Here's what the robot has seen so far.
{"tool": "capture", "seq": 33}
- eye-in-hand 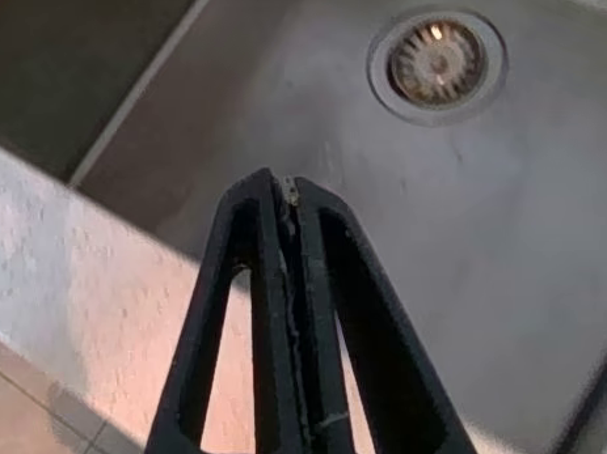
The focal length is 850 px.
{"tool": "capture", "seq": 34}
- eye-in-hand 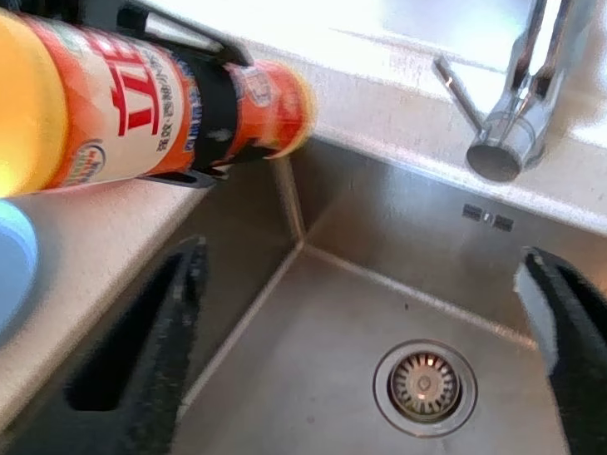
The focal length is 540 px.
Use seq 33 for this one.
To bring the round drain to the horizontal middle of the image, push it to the left.
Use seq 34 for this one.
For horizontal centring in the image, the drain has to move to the left.
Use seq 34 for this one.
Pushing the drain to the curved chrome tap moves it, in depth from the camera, closer
